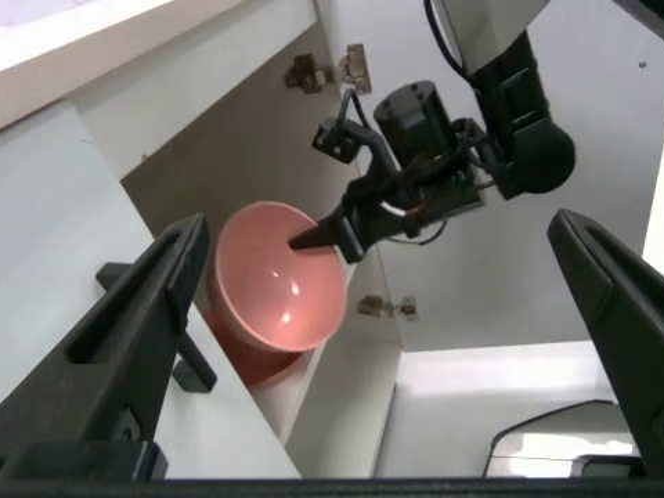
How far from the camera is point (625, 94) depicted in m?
0.538

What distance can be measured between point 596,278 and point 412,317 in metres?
0.714

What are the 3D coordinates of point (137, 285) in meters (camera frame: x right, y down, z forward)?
(-0.042, 0.008, 0.100)

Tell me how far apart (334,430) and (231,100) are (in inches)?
21.12

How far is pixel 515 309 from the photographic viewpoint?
2.487ft

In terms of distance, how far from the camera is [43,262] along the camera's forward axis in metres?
0.211

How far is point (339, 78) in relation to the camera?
0.570 m

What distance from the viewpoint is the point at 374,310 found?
802 mm

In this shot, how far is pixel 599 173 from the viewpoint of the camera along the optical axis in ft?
1.960

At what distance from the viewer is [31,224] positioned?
206 millimetres

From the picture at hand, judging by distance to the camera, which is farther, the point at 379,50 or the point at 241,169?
the point at 241,169

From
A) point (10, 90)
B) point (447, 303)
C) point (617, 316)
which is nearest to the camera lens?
point (617, 316)

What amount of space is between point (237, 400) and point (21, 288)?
18.9 centimetres

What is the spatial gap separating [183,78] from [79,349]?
266 millimetres

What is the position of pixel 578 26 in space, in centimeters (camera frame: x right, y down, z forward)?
(28.2, -25.4, 50.3)

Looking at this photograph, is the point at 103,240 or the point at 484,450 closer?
the point at 103,240

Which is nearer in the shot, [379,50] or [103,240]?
[103,240]

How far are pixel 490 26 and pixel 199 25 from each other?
0.682ft

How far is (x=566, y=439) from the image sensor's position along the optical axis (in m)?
0.553

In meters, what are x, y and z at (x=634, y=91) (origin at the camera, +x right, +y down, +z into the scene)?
(0.369, -0.192, 0.535)

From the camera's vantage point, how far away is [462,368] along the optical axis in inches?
36.39

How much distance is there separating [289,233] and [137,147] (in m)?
0.224

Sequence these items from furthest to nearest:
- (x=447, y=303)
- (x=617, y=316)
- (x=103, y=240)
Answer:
1. (x=447, y=303)
2. (x=103, y=240)
3. (x=617, y=316)
